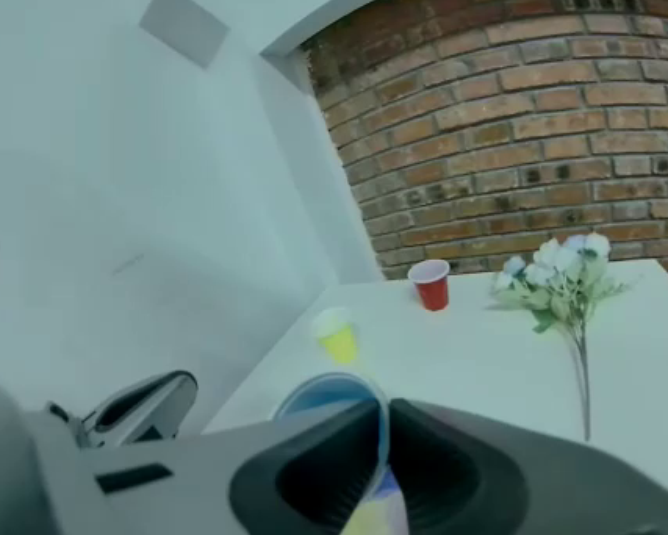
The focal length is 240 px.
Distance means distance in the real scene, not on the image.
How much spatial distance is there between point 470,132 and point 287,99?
47.9 centimetres

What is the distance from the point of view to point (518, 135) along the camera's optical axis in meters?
0.41

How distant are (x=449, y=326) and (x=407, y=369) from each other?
0.348ft

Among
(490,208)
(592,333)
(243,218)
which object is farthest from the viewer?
(243,218)

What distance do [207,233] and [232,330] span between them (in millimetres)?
237

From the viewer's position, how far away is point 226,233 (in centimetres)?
58.8

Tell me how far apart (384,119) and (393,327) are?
53.2 cm

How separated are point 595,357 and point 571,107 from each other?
54.4 centimetres

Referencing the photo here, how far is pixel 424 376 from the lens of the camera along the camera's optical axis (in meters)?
0.29

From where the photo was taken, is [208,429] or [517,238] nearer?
[208,429]

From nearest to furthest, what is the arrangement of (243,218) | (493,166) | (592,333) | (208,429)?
(592,333) → (208,429) → (493,166) → (243,218)

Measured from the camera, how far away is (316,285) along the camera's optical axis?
0.71 m

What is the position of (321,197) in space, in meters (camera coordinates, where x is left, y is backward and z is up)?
(0.038, -0.648, 0.192)

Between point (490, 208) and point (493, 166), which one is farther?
point (490, 208)

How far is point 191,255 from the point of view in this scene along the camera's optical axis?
1.695 ft

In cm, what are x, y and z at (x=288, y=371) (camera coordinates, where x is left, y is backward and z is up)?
(9.1, -42.8, -19.5)

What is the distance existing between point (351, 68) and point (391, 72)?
11.7cm

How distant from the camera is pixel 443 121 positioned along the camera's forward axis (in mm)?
491

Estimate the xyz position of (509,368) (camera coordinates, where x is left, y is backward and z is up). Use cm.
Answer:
(-21.8, -23.0, -13.0)

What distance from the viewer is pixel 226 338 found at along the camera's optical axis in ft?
1.79

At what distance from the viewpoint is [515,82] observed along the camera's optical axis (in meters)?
0.35

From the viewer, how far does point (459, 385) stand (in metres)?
0.25

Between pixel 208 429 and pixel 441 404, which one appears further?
pixel 208 429
